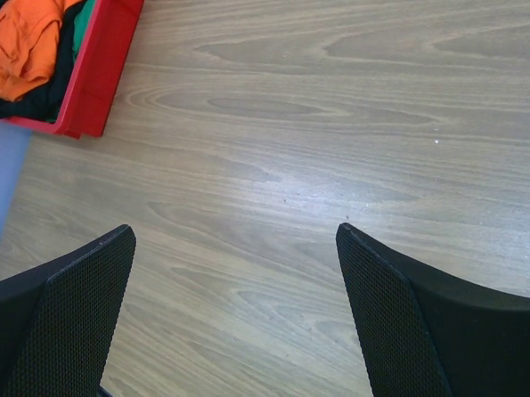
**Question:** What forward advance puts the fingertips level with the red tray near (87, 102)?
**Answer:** 341 millimeters

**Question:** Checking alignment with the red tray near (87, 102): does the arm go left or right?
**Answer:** Left

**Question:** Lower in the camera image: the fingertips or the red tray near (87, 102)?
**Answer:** The fingertips

